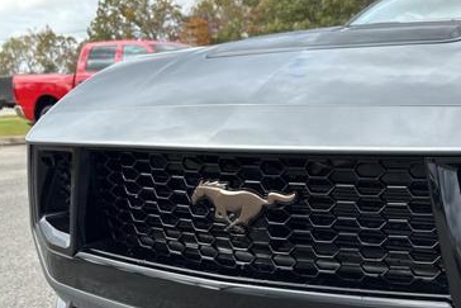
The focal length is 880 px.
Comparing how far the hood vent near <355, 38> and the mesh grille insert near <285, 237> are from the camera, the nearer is the mesh grille insert.
